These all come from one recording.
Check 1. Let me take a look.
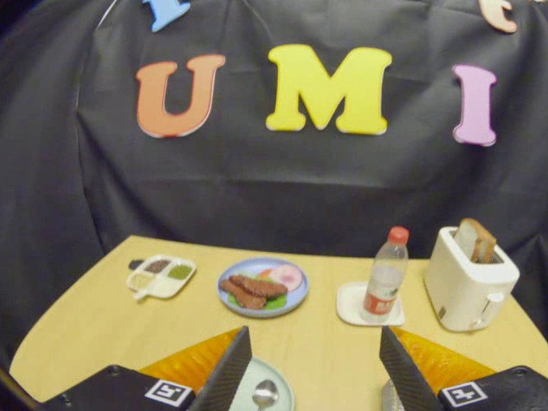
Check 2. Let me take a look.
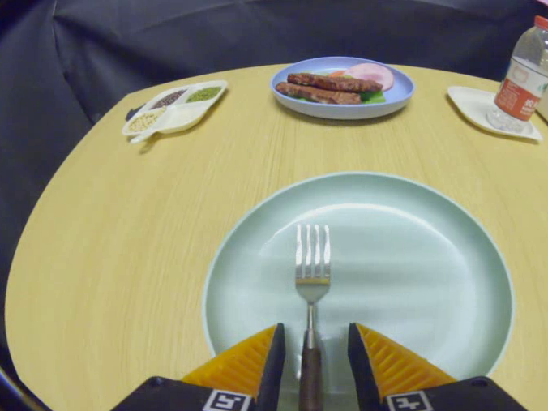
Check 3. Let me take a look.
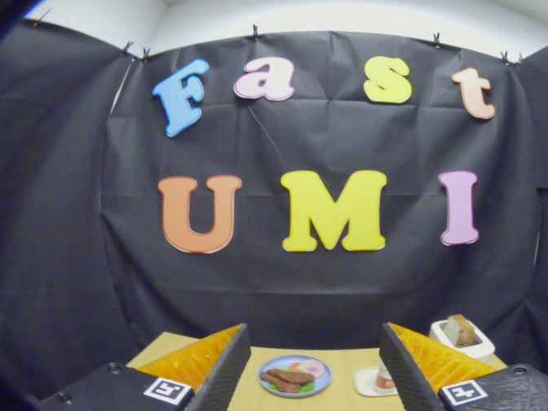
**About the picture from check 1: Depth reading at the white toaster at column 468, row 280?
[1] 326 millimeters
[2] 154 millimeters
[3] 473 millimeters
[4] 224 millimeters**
1

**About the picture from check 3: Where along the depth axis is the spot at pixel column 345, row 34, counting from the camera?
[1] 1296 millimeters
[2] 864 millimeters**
2

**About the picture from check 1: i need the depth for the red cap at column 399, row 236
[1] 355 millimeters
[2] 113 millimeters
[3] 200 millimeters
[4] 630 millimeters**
1

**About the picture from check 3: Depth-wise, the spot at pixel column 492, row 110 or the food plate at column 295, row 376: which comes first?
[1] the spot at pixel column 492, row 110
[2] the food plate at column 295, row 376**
2

